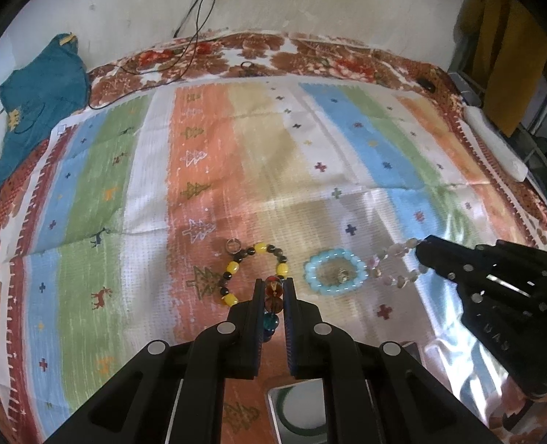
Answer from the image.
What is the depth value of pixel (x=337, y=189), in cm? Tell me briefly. Seen from the camera, pixel (x=337, y=189) lies at a depth of 31 cm.
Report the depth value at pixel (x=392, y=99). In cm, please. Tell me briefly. From the lens, pixel (x=392, y=99) is about 56 cm away.
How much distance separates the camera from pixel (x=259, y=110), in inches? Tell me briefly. Pixel (x=259, y=110) has a depth from the camera of 16 in.
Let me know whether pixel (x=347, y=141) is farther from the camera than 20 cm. yes
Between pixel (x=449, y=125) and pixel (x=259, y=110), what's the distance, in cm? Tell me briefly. From pixel (x=449, y=125) to pixel (x=259, y=110) it is 67 cm.
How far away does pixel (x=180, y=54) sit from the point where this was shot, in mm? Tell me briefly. In camera coordinates, pixel (x=180, y=54) has a depth of 551 mm.
